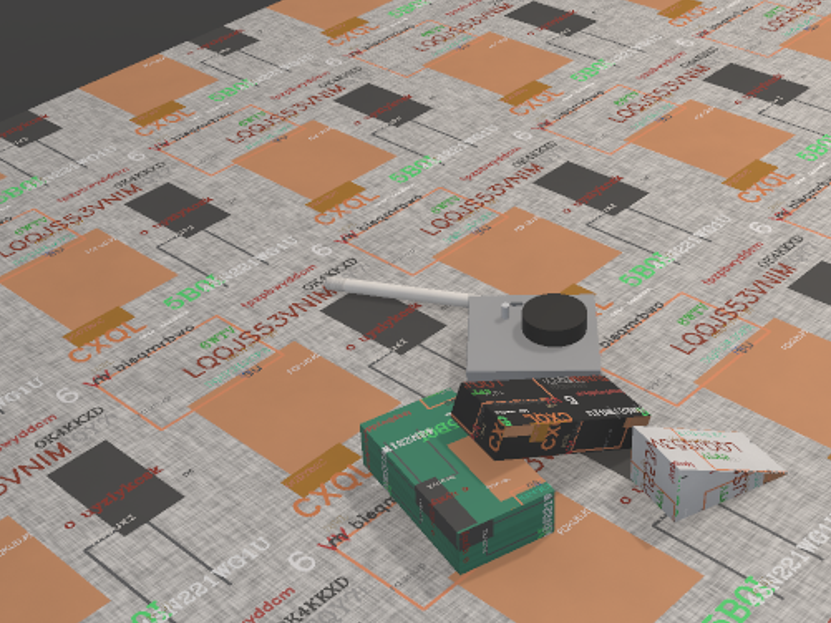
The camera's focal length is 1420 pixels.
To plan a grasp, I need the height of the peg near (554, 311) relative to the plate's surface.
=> 1.2cm
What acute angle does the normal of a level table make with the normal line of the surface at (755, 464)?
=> 26 degrees
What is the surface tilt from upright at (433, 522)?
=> 1 degree
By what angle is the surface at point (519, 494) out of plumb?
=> 89 degrees
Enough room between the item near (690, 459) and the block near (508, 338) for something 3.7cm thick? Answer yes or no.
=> yes
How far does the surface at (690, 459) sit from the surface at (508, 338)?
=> 15.0cm
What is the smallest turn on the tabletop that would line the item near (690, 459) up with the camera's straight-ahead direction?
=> 64 degrees
